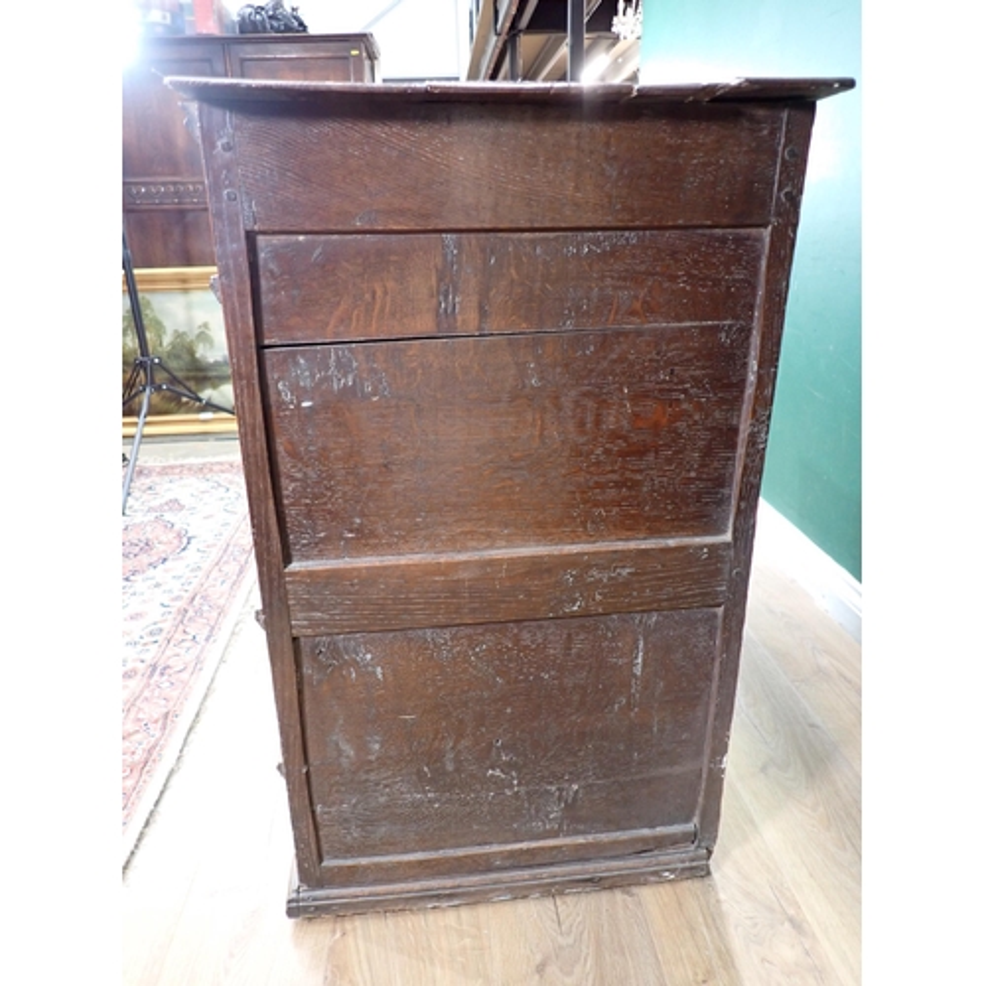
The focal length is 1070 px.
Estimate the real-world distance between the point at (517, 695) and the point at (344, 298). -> 0.525 m
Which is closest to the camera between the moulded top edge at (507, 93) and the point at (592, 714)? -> The moulded top edge at (507, 93)
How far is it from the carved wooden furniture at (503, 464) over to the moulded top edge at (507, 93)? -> 0.391 m
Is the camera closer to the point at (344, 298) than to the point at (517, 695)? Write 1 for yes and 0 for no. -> 1
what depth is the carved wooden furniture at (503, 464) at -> 1.194 m
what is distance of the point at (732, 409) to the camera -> 1.198 m
